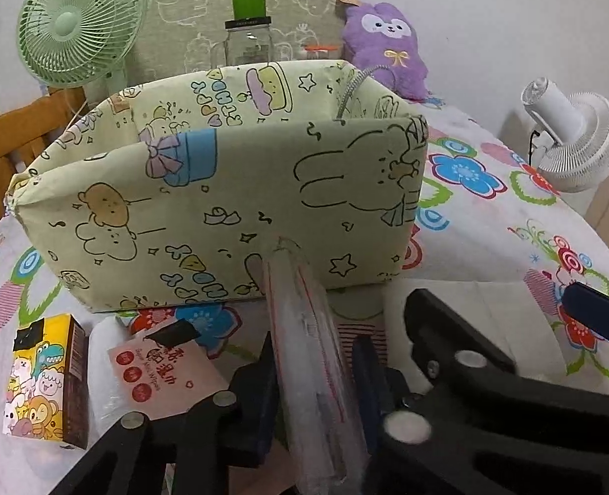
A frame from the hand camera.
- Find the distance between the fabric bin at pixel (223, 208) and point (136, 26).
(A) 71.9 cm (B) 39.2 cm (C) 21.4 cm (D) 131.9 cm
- B
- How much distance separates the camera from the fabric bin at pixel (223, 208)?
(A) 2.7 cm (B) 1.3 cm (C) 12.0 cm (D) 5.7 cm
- C
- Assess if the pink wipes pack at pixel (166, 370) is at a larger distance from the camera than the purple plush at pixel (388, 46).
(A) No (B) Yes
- A
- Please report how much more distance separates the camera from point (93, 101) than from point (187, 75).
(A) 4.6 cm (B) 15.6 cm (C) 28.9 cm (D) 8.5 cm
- C
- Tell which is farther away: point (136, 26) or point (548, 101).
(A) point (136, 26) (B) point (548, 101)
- B
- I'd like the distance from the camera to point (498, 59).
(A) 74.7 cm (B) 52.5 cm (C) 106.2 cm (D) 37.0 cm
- B
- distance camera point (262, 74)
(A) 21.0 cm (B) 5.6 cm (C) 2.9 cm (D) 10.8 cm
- A
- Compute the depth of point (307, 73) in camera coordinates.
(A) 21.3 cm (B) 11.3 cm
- A
